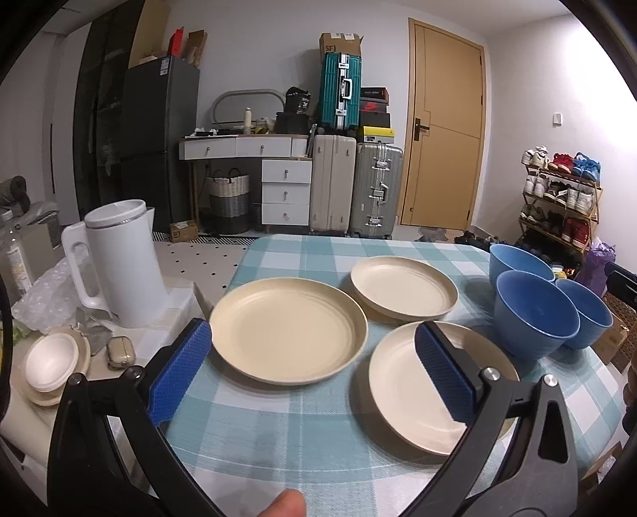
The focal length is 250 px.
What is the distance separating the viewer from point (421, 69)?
2.106 meters

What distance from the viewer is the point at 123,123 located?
1.810m

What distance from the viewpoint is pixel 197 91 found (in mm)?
2104

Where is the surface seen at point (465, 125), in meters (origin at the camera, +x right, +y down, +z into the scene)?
(1.971, -1.581, 2.363)

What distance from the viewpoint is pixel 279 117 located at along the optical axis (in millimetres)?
1983

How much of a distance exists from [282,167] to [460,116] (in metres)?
2.357

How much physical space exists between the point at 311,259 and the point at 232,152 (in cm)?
174.0

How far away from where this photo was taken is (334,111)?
1.926m

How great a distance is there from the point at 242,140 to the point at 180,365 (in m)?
2.181

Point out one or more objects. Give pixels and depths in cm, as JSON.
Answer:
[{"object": "checked tablecloth", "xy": [303, 255], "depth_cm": 67.2}, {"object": "white kettle", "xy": [120, 263], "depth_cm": 41.1}]

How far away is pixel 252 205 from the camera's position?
2.422m

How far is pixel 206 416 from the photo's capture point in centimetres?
22.3

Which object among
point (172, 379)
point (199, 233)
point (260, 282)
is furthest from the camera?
point (199, 233)

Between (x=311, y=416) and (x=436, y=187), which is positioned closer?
(x=311, y=416)

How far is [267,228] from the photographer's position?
94.15 inches

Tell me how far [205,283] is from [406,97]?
280.0 centimetres

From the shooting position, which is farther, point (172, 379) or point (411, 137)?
point (411, 137)

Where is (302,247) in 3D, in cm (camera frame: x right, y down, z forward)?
(-2.5, -0.5, 71.7)
